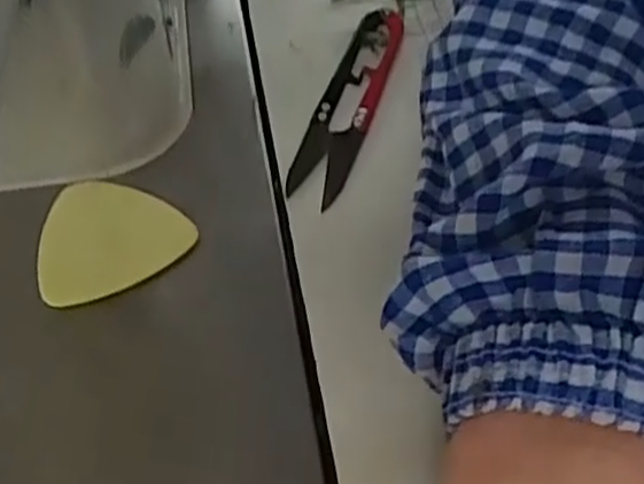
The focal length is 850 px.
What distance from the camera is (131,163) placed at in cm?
32.5

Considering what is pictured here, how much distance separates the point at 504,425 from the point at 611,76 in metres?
0.121

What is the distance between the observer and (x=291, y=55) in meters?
0.380

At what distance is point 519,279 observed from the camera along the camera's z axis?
0.728ft

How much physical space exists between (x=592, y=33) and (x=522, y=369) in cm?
12.1

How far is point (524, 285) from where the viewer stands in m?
0.223

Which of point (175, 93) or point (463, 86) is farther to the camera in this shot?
point (175, 93)

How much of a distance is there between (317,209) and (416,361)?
88mm

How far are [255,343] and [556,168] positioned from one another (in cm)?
25.3

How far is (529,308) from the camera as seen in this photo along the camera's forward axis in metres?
0.221

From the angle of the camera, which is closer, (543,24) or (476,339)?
(476,339)

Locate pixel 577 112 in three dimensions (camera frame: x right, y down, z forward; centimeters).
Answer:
(7.4, -3.7, 24.4)

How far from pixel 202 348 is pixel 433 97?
0.697 ft

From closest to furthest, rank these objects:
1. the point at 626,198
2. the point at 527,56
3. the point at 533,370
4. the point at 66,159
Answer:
the point at 533,370 < the point at 626,198 < the point at 527,56 < the point at 66,159

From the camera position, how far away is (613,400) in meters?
0.203

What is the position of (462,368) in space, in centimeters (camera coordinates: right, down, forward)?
(3.7, 3.3, 22.1)

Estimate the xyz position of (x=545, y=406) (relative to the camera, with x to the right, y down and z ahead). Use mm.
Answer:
(54, 40, 203)

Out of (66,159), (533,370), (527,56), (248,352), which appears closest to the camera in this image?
(533,370)

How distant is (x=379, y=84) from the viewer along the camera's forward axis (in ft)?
1.125

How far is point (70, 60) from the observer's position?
0.292 metres

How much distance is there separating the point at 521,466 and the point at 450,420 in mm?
24

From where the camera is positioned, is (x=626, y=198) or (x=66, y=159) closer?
(x=626, y=198)

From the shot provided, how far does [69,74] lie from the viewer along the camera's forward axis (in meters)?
0.294
